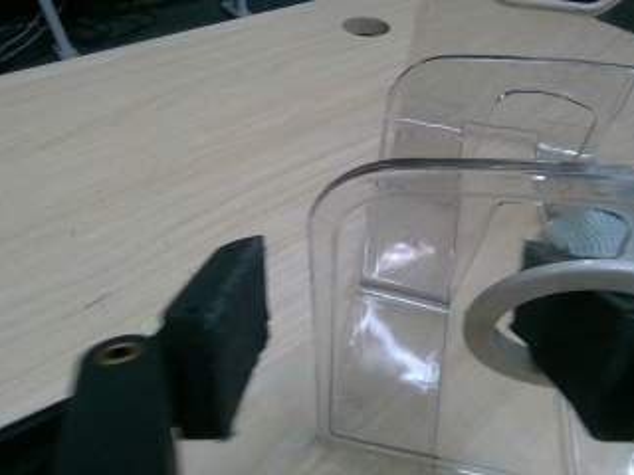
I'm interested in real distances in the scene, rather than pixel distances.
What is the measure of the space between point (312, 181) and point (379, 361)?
0.423 feet

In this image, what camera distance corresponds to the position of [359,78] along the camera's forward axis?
369mm

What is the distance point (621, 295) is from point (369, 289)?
15.2 centimetres

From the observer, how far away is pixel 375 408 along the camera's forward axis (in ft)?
0.597

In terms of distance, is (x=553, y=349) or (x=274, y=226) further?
(x=274, y=226)

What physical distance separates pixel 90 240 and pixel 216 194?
0.073 metres

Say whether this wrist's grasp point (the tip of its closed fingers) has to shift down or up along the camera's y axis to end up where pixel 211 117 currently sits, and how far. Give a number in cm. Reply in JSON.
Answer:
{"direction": "up", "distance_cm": 9.7}

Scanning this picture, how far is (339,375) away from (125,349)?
0.137 meters

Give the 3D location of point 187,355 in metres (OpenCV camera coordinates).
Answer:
(-0.020, 0.019, 0.070)

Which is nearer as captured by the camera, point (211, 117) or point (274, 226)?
point (274, 226)

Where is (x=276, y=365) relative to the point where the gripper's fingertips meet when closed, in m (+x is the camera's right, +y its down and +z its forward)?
(-0.038, 0.050, 0.084)

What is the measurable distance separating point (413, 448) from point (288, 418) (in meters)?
0.052

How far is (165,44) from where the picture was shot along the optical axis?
0.405m

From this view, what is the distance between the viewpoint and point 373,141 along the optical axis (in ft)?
1.013

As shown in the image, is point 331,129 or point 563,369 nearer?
point 563,369

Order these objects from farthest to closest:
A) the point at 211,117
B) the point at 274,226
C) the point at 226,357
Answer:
the point at 211,117
the point at 274,226
the point at 226,357

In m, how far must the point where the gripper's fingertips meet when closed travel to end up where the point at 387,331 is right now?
0.101

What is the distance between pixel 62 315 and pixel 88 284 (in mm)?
19

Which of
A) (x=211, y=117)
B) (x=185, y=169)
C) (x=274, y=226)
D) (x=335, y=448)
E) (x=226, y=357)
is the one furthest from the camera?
(x=211, y=117)

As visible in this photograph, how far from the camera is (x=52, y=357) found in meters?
0.201

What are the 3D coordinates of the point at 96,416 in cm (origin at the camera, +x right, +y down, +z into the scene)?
(-2.7, 2.2, 5.5)

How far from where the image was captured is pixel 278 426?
0.178 m

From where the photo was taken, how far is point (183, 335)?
0.069 meters

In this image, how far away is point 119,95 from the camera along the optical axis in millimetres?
347

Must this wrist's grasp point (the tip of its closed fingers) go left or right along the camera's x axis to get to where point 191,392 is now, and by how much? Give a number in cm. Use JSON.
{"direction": "left", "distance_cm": 4.0}

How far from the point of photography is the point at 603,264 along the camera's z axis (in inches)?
2.86

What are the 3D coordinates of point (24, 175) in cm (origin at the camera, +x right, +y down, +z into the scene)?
(-18.2, -3.9, 28.4)
